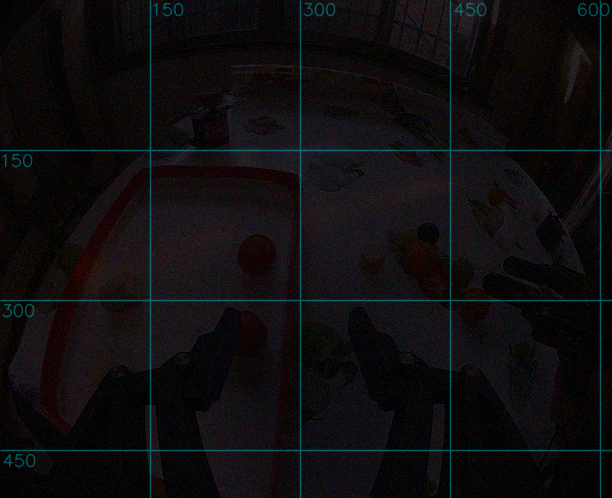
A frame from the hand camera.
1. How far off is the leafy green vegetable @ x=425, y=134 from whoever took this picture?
41.5 centimetres
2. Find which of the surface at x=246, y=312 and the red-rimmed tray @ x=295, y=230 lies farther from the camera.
The red-rimmed tray @ x=295, y=230
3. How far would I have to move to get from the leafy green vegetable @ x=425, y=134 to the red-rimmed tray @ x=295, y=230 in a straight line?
42.5 centimetres
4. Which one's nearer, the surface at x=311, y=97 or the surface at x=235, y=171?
The surface at x=235, y=171
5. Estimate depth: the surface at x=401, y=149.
37.8 centimetres
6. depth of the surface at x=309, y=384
15.3 centimetres
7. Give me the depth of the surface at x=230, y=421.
12.9 centimetres
